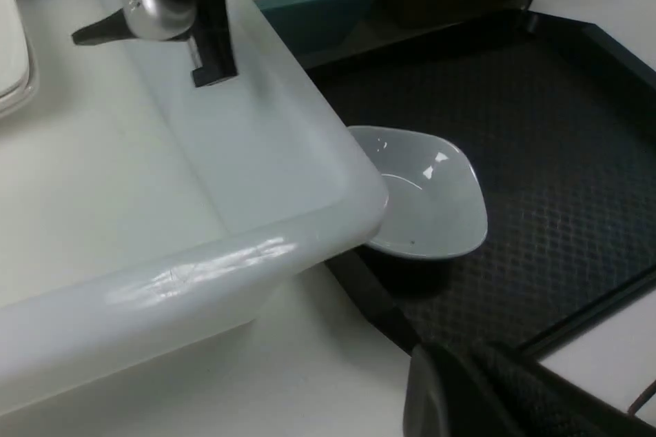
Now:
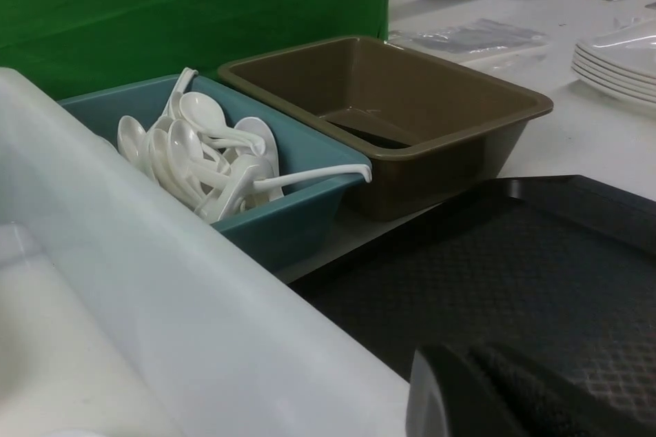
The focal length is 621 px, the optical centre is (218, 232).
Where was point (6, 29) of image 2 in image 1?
out of view
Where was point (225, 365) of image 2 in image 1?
[246, 126]
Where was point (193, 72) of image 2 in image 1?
out of view
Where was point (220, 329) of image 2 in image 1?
[249, 97]
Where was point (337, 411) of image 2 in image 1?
[325, 174]
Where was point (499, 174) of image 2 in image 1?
[525, 6]
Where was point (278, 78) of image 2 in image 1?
out of view
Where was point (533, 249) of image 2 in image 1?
[527, 84]
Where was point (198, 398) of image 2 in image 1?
[216, 147]
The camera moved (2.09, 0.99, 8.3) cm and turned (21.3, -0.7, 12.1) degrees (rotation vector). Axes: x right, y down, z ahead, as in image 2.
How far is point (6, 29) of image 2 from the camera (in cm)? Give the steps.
In image 1: out of view, so can't triangulate
Depth: about 57.9 cm
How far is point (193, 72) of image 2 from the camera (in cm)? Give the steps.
In image 1: out of view, so can't triangulate
Depth: about 68.9 cm
